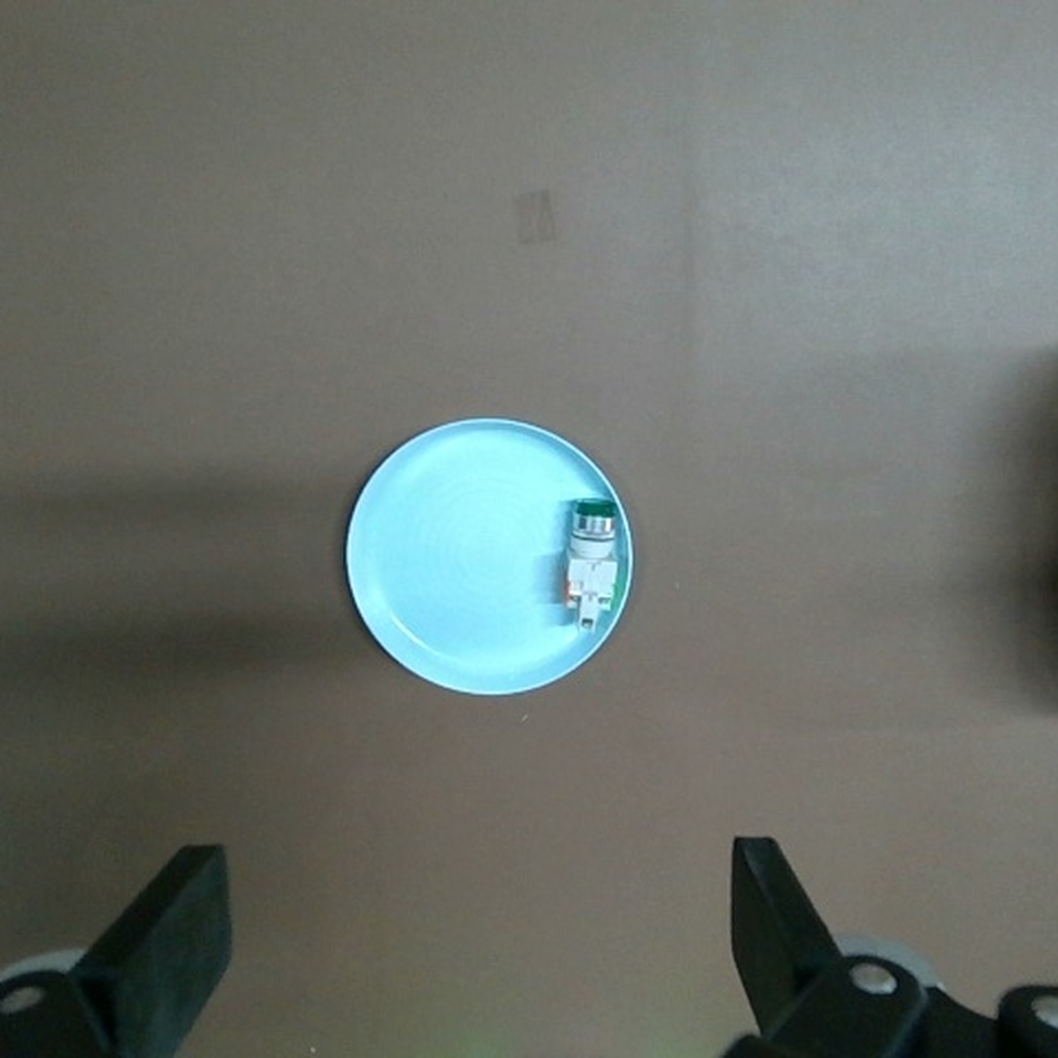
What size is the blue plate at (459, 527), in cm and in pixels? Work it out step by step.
Real size ≈ 18.6 cm
Opposite edges: (347, 556), (631, 556)
Size in pixels = 631 - 347 = 284 px
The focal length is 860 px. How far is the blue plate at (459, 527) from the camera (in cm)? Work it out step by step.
Distance from the camera = focal length × real size / size in pixels = 860 × 18.6 / 284 = 56.3 cm
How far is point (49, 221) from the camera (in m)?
0.522
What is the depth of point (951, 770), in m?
0.606
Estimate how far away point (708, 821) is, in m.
0.616
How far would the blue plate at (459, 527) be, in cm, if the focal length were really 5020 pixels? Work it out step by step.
Distance from the camera = focal length × real size / size in pixels = 5020 × 18.6 / 284 = 328.8 cm
